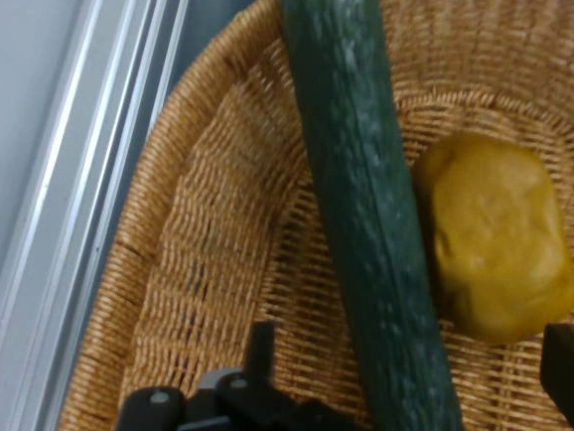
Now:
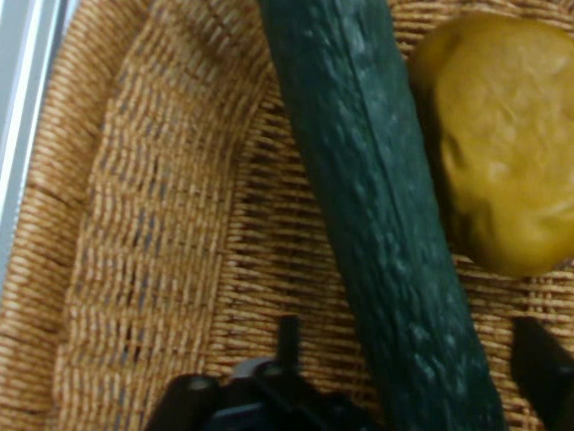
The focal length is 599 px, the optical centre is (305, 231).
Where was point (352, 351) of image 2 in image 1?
[356, 392]
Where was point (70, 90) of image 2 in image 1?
[153, 172]
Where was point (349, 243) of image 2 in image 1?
[357, 308]
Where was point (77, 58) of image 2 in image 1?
[161, 147]
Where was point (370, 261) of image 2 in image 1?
[373, 324]
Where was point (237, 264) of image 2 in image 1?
[267, 311]
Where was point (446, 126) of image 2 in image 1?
[439, 223]
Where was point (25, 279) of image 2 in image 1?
[108, 314]
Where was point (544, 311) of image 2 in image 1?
[515, 373]
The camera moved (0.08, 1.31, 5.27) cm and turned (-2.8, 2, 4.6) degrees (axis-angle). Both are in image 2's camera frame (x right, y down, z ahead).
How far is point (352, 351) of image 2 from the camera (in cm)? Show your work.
In image 1: (356, 392)
Lens distortion: small
With the camera's turn undone = (356, 392) rotated by (2.8, -2, -4.6) degrees = (346, 357)
Shift in x = 346 - 352 = -6 px, too small to triangulate
Depth ≈ 22.1 cm
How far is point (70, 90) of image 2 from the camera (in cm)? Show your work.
In image 1: (153, 172)
Lens distortion: small
With the camera's turn undone = (153, 172) rotated by (2.8, -2, -4.6) degrees = (124, 155)
Shift in y = 155 - 90 = 65 px
Pixels from centre = 155 - 231 = -76 px
Depth = (focal length · move down - pixels from centre · move ahead) / shift = (599 · 1.31 - (-76) · 5.27) / 65 = (784.69 - (-400.52)) / 65 = 1185.21 / 65 = 18.2 cm
